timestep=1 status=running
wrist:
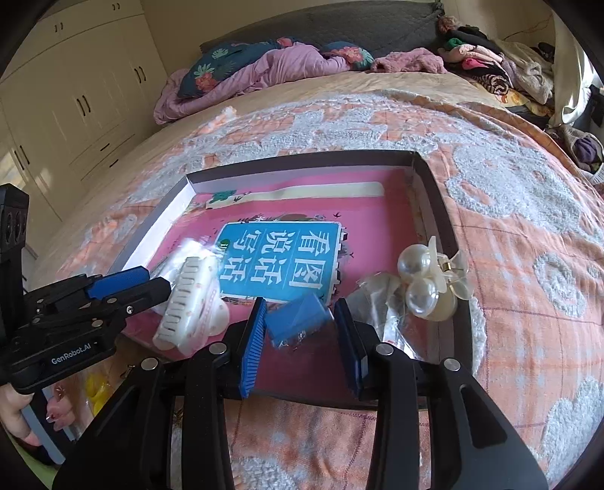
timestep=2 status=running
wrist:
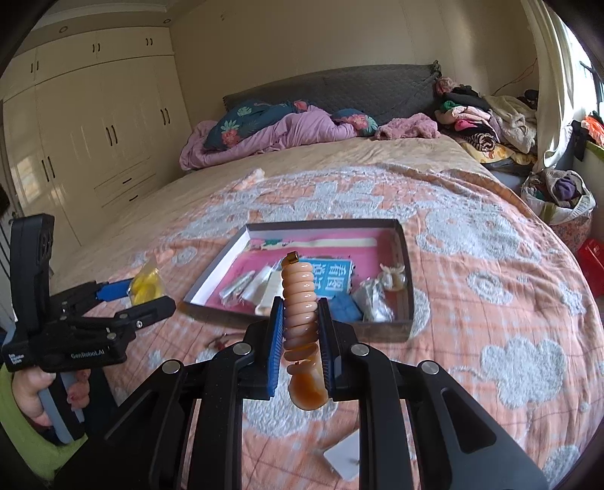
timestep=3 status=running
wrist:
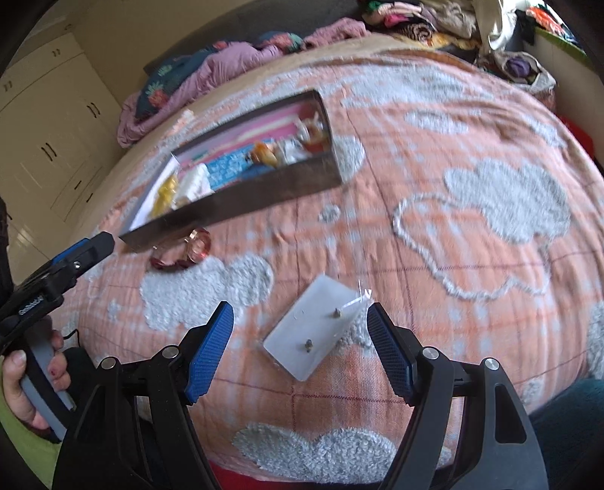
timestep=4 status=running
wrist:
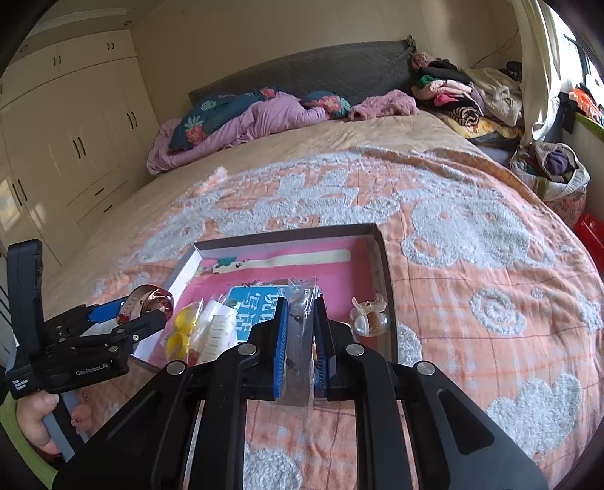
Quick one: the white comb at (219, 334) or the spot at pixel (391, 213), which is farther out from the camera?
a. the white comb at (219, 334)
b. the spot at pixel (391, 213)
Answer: b.
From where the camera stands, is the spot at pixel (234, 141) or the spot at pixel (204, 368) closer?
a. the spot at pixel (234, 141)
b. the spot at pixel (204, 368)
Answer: b.
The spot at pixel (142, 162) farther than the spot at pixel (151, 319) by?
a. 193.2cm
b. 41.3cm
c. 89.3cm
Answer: a.
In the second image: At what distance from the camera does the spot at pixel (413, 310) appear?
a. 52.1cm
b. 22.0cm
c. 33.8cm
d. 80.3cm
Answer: b.
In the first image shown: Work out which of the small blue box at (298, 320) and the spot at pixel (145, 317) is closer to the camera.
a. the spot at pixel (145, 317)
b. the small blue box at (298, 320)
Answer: b.
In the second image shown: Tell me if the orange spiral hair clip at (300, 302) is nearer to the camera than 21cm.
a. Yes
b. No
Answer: a.
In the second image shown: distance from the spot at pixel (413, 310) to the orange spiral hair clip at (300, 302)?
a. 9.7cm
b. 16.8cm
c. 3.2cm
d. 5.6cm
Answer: b.
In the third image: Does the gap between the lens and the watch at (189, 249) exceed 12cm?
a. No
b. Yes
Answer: b.
